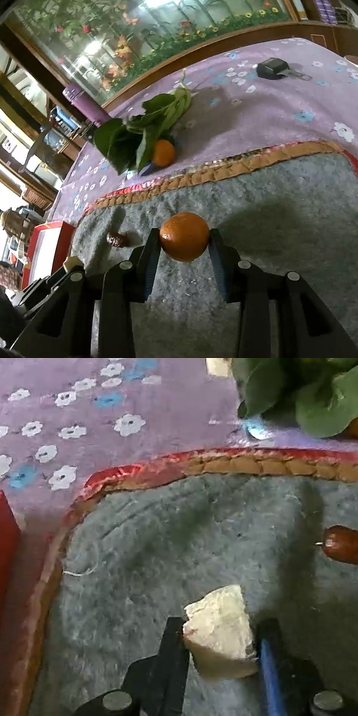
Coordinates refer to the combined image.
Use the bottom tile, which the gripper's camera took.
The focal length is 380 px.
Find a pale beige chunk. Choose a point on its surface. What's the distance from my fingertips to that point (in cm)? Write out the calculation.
Where the fingertips would meet: pixel (220, 629), depth ~ 13.1 cm
Pale beige chunk: pixel (220, 631), depth ~ 10.4 cm
Forward = object depth - fingertip depth = 10.4 - 13.1 = -2.7 cm
Right of the fingertips ~ 0.0 cm
Down from the fingertips ~ -0.7 cm
Straight-line distance = sqrt(forward**2 + right**2 + down**2) = sqrt((-2.7)**2 + 0.0**2 + (-0.7)**2) = 2.8 cm
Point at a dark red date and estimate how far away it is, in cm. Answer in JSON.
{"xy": [354, 546], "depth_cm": 16.0}
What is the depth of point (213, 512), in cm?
17.8
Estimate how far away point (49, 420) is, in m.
0.26
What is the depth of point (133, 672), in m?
0.09
